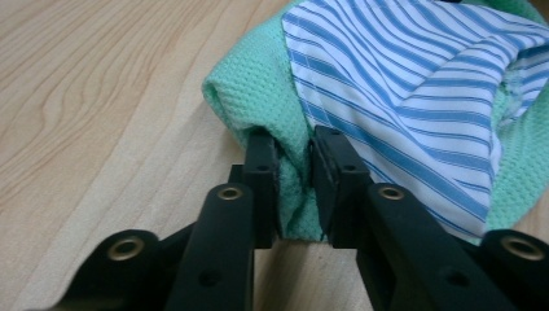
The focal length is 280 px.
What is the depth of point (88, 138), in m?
0.114
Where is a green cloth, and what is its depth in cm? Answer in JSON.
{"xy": [250, 95], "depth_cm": 9.4}
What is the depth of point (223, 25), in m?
0.151
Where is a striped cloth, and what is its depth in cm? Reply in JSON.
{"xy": [403, 62], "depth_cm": 13.1}
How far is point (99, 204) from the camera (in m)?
0.102
